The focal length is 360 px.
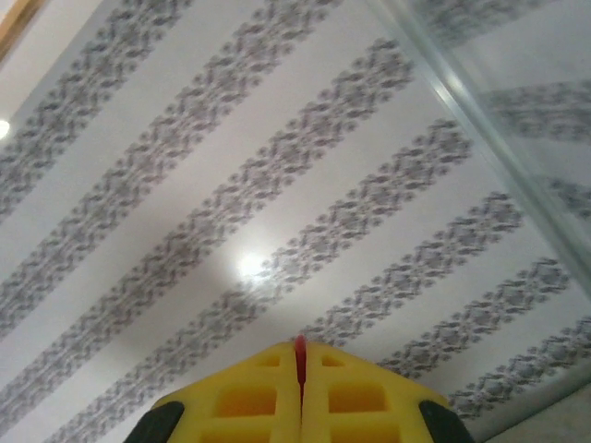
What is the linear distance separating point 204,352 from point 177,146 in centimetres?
36.3

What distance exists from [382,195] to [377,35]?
0.707 ft

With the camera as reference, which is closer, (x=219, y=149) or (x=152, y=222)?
(x=219, y=149)

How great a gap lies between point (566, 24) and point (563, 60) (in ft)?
0.12

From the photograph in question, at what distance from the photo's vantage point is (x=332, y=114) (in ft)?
1.67

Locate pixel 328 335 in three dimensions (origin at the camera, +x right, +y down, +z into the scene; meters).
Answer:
(0.056, 0.188, 0.621)

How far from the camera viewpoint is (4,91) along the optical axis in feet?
1.76

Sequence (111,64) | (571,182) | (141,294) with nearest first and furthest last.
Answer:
(571,182) → (111,64) → (141,294)

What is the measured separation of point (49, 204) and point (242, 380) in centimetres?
65.0

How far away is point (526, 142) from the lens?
43.9cm

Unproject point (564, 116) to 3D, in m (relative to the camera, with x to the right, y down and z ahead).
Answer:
(0.246, -0.099, 0.328)

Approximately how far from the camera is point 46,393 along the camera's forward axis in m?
0.70

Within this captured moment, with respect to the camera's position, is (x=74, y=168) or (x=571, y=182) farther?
(x=74, y=168)

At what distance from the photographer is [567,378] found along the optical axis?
0.61 metres

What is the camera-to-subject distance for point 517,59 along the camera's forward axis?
329mm

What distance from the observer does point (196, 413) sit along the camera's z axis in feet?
0.20

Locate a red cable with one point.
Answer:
(299, 355)

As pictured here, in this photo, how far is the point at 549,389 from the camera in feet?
2.02
